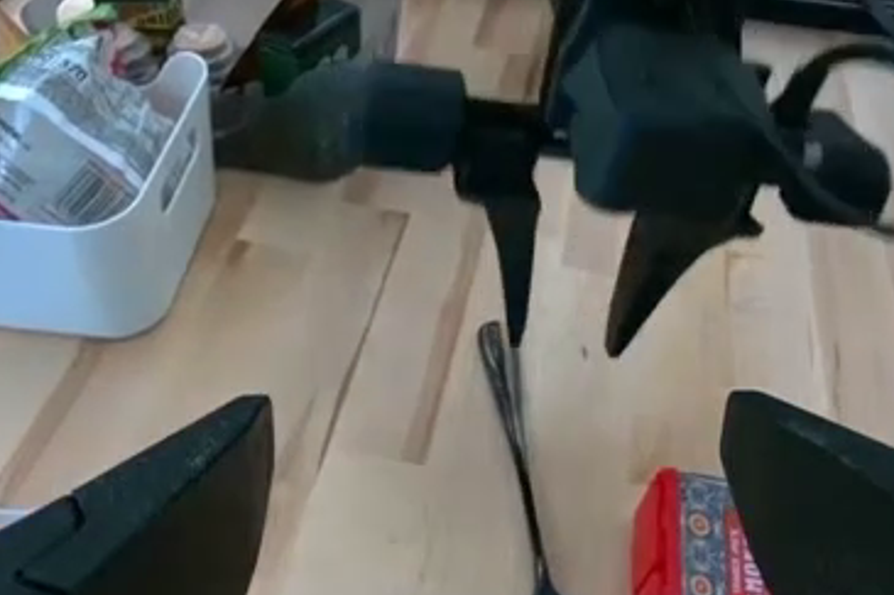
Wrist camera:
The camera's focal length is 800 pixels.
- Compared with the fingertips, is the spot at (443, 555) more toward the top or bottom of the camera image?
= bottom
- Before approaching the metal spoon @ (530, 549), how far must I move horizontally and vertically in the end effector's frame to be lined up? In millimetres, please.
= right 31 / down 155
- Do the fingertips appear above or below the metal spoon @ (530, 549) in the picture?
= above
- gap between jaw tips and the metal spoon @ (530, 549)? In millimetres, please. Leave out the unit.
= 231
